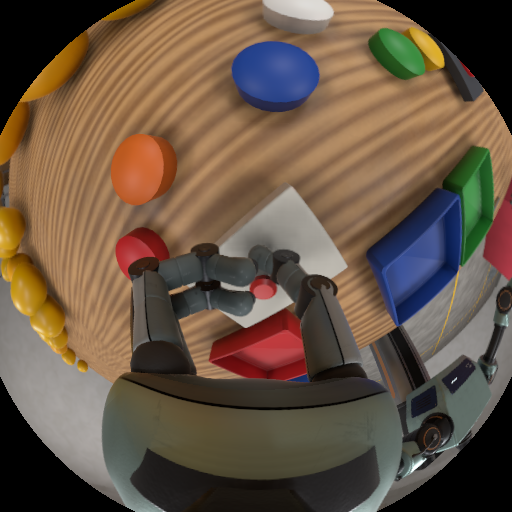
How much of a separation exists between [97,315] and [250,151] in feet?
1.756

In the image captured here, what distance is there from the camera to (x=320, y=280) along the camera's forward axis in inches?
3.31

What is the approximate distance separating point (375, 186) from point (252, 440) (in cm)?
21.7

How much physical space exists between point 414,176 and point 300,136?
159mm

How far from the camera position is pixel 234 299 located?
92mm

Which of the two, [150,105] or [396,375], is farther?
[396,375]

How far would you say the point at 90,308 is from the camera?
29.6 cm

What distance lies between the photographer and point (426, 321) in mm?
1584

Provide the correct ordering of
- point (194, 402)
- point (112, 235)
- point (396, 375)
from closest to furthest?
point (194, 402), point (112, 235), point (396, 375)

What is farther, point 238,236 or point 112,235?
point 112,235

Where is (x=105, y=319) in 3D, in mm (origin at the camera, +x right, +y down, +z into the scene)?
(-404, 170, 308)

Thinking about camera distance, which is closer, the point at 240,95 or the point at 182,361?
the point at 182,361

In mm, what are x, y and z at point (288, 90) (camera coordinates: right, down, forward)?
(25, -127, 85)

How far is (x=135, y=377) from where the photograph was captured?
1.00 inches

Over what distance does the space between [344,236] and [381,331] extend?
28.0 cm

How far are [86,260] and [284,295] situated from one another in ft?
1.186

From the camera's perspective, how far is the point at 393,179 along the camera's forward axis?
14.0cm

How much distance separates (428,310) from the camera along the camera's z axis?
4.740 feet

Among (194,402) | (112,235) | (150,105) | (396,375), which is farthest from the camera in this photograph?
(396,375)

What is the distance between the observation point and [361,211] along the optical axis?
0.164m

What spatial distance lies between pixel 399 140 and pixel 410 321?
8.562 ft

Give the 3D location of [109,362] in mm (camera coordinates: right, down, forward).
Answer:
(-817, 594, 564)

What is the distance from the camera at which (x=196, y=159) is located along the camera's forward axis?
145 mm
